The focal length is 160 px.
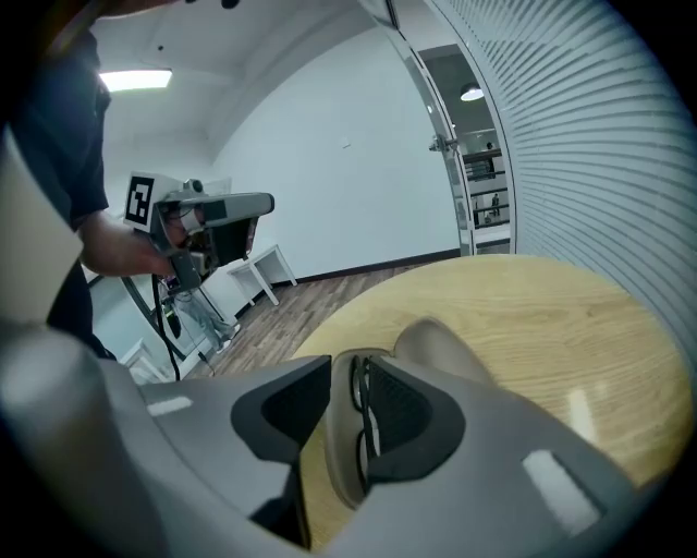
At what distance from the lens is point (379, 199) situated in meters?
1.52

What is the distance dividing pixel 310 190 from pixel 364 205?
2.105 ft

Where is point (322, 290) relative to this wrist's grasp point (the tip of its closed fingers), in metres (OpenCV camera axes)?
(-0.334, 0.137, 1.989)

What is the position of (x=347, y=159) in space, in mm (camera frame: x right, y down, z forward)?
(-13, -1125, 1400)

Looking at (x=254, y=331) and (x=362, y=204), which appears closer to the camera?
(x=362, y=204)

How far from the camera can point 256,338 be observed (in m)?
1.70

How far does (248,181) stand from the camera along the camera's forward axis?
1.92 meters

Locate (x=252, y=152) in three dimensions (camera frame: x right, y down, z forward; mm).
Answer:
(-1266, -1613, 1656)

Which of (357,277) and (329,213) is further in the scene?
(357,277)

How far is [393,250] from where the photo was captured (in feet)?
5.74

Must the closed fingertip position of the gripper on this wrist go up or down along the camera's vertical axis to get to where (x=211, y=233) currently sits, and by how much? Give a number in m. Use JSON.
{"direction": "up", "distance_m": 0.104}

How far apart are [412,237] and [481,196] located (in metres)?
0.95

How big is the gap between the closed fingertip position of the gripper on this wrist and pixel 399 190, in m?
1.62

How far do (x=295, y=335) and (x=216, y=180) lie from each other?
257.9 cm

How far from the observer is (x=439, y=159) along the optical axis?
1133 millimetres

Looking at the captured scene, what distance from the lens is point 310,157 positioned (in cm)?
149.3

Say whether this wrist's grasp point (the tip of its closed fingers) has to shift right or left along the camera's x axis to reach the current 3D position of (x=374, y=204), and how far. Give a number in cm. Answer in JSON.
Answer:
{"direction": "right", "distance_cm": 25.5}

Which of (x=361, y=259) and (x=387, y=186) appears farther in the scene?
(x=361, y=259)

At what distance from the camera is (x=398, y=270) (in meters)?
1.80

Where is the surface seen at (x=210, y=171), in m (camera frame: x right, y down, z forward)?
(-2.408, -1.810, 2.059)

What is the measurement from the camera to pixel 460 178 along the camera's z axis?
43.65 inches

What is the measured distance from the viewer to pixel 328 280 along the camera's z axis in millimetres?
2279

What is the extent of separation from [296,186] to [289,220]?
46.5 cm

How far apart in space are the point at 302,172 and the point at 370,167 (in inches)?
30.62

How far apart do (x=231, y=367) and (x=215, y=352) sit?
0.71 meters
